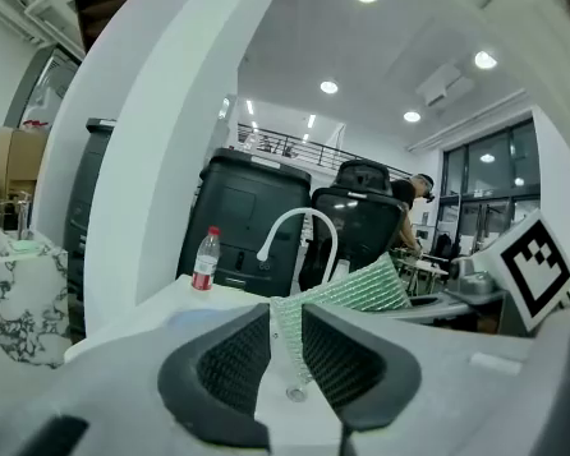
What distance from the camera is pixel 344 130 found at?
5.778m

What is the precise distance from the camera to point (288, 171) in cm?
83.2

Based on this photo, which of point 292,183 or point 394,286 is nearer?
point 394,286

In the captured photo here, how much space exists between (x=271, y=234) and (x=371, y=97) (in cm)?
637.4

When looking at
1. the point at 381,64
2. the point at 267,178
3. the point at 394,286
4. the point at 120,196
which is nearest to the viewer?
the point at 394,286

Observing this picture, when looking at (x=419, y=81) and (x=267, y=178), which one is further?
(x=419, y=81)

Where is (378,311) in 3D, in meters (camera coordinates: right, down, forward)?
(0.082, 0.075, 0.156)

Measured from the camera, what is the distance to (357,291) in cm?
17.2

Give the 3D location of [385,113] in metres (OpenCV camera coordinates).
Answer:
(3.285, -3.688, 5.212)

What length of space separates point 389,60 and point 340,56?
1238mm

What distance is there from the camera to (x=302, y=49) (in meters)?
3.754

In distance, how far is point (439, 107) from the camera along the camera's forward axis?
13.255 ft

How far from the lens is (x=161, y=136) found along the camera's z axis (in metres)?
0.414

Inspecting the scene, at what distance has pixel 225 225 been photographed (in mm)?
850

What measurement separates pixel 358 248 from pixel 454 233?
564.3cm

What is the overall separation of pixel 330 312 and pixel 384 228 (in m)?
0.990

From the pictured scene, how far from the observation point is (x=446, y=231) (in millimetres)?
4796
